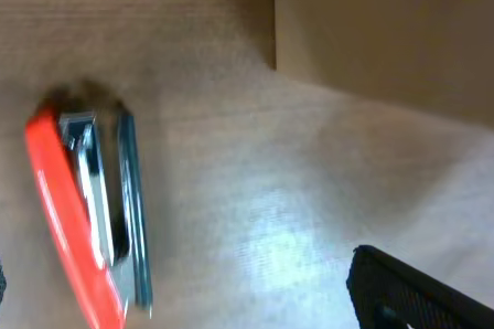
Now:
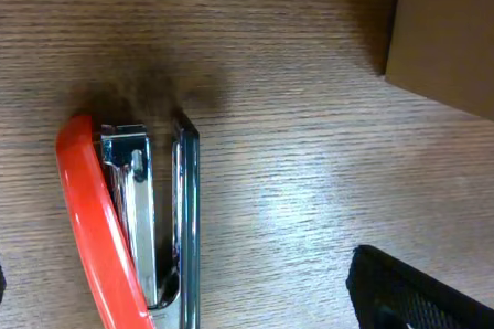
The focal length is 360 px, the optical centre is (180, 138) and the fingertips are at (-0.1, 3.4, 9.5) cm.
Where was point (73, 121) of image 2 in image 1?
[38, 113]
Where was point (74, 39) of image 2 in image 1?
[36, 52]
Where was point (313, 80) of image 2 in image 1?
[222, 76]
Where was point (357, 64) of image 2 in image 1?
[254, 63]
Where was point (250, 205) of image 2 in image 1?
[186, 182]
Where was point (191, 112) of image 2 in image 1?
[129, 104]
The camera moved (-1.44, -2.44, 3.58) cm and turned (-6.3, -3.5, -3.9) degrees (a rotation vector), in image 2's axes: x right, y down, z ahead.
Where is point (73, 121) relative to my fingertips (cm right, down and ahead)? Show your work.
In image 1: (38, 113)
Lens distortion: small
Without the rotation = (38, 113) rotated by (6.3, 3.5, 3.9) degrees = (64, 65)
Shift in y = 65 - 121 = -56 px
Pixels from centre = 65 - 138 = -73 px
Depth = (focal length * move down - pixels from centre * move ahead) / shift = (360 * (-2.44) - (-73) * 3.58) / (-56) = (-878.4 - (-261.34)) / (-56) = -617.06 / (-56) = 11.0 cm
Right of the camera = (x - centre x) * depth / focal length = (73 - 180) * 11.0 / 360 = -3.3 cm
Down from the camera = (y - centre y) * depth / focal length = (121 - 138) * 11.0 / 360 = -0.5 cm
Offset = (right, down, depth) - fingertips = (-3.3, -0.5, 11.0) - (-0.1, 3.4, 9.5) = (-3.2, -3.9, 1.5) cm
If I closed now, would that point be between the fingertips? no
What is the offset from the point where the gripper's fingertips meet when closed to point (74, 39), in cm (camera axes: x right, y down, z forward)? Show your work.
In image 1: (36, 52)
Lens distortion: small
Without the rotation = (36, 52) rotated by (6.3, 3.5, 3.9) degrees = (64, 2)
Shift in y = 2 - 39 = -37 px
Pixels from centre = 2 - 138 = -136 px
Depth = (focal length * move down - pixels from centre * move ahead) / shift = (360 * (-2.44) - (-136) * 3.58) / (-37) = (-878.4 - (-486.88)) / (-37) = -391.52 / (-37) = 10.6 cm
Right of the camera = (x - centre x) * depth / focal length = (74 - 180) * 10.6 / 360 = -3.1 cm
Down from the camera = (y - centre y) * depth / focal length = (39 - 138) * 10.6 / 360 = -2.9 cm
Offset = (right, down, depth) - fingertips = (-3.1, -2.9, 10.6) - (-0.1, 3.4, 9.5) = (-3.0, -6.3, 1.1) cm
If I closed now, would that point be between the fingertips? no
